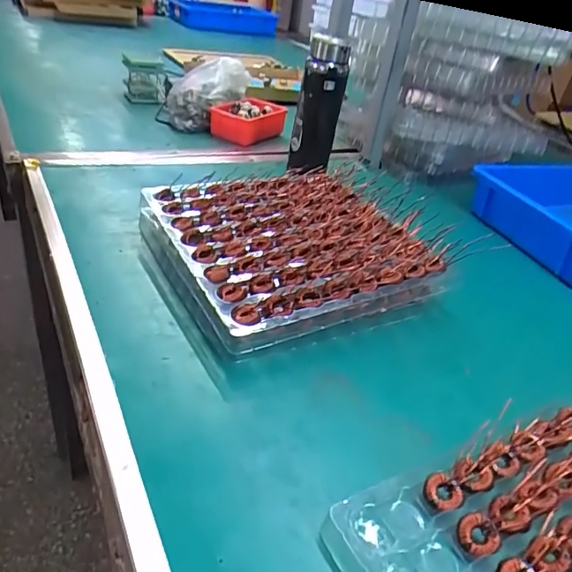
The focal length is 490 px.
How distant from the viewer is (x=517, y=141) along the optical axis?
3.121 feet

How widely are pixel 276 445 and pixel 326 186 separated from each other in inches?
15.79

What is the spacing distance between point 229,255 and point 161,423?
203 millimetres

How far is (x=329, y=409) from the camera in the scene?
1.425 feet

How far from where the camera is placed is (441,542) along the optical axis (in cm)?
33.7

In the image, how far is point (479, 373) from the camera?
0.555 m

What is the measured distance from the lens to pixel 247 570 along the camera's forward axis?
0.305 m

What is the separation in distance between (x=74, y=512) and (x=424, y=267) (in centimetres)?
92.1

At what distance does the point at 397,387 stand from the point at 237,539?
0.737 feet

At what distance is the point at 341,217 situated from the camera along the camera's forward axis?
2.046 feet

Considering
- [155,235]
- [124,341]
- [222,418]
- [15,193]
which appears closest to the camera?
[222,418]

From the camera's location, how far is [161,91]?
1.223m

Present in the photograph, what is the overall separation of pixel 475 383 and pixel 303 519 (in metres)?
0.281

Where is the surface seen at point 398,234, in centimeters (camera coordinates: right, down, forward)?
(13.9, -6.4, 60.6)

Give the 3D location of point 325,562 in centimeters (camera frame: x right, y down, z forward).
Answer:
(2.6, 18.1, 32.2)

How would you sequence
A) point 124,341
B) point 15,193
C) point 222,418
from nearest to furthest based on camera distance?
point 222,418
point 124,341
point 15,193

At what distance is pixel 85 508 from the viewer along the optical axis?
3.444ft

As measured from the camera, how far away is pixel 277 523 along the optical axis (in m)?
0.338

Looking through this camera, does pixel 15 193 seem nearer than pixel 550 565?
No

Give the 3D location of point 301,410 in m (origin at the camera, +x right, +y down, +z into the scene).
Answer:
(0.013, 0.108, 0.425)

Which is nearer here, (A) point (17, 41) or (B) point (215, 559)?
(B) point (215, 559)

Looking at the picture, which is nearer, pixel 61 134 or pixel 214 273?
pixel 214 273

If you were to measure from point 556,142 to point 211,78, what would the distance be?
1032 millimetres
